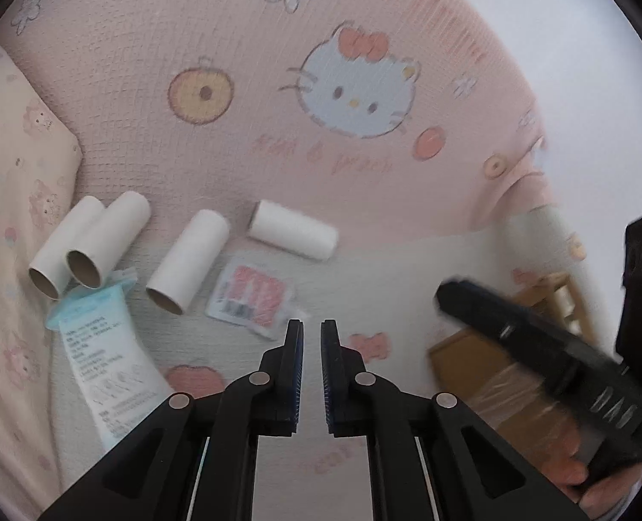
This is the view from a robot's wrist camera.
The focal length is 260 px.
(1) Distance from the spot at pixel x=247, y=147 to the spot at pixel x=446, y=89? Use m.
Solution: They're about 0.306 m apart.
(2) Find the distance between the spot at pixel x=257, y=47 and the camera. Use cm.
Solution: It's 19.2 cm away.
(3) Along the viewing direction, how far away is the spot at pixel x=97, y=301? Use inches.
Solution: It's 5.5 in away.
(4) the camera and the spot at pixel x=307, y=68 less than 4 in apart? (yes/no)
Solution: no
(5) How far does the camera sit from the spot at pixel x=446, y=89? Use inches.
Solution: Depth: 11.9 in.
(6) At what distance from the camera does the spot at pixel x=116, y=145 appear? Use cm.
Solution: About 19.3 cm.
